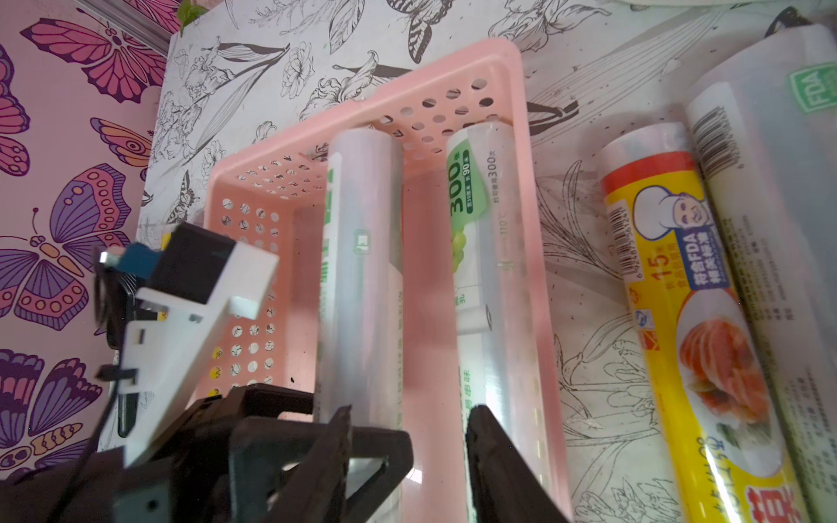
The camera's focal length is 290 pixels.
### What is the projected distance from the fingertips to the pink perforated basket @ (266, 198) along the approach direction?
A) 5 centimetres
B) 22 centimetres
C) 2 centimetres
D) 10 centimetres
B

### On which side, left or right, of the fingers is the pink perforated basket?
A) right
B) left
B

### What's the straight-line gap from fingertip to the yellow-labelled plastic-wrap roll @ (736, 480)?
A) 8 centimetres
B) 13 centimetres
B

